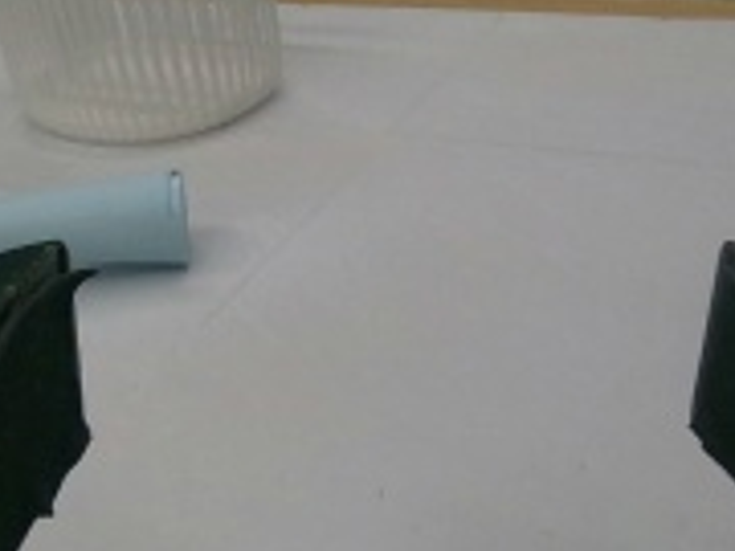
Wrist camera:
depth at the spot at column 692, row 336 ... 236 millimeters
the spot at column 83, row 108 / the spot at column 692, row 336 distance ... 252 millimeters
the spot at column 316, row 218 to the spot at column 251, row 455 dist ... 111 millimeters
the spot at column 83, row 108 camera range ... 361 millimeters
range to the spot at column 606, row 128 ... 340 millimeters
